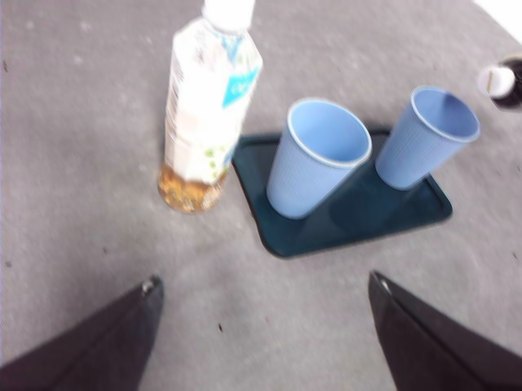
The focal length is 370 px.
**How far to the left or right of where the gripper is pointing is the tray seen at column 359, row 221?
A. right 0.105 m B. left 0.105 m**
A

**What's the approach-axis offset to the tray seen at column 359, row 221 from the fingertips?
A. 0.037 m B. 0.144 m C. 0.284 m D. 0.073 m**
C

